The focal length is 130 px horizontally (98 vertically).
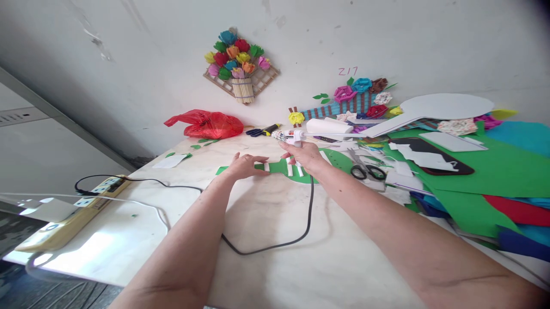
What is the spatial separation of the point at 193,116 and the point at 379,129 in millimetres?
738

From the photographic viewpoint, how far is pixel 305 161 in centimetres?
25.5

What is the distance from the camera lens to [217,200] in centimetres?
24.1

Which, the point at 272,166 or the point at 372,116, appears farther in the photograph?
the point at 372,116

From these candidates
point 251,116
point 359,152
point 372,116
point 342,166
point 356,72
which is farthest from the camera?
point 251,116

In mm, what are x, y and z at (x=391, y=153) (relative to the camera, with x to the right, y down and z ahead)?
(311, 1, 345)

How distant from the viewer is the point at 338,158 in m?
0.394

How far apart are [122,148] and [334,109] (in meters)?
1.544

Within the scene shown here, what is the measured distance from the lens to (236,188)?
0.339 meters

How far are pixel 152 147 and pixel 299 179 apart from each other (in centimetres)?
112.7

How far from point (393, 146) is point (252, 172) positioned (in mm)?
383

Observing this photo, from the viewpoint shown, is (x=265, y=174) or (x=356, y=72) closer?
(x=265, y=174)

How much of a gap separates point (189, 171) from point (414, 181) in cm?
57.2

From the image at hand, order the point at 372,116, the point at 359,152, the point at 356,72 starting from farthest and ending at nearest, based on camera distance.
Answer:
the point at 372,116 → the point at 356,72 → the point at 359,152

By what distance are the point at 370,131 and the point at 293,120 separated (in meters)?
0.298

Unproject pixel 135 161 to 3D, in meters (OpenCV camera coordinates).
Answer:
(-1.215, 0.100, 1.214)

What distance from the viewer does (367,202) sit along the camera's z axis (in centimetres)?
19.1

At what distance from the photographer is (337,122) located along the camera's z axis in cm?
45.6

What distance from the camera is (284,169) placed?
375mm

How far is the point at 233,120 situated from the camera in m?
0.616

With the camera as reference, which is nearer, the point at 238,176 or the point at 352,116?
the point at 238,176

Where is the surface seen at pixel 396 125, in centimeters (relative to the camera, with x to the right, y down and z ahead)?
(37.7, -11.2, 40.3)

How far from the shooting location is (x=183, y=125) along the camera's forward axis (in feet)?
2.419
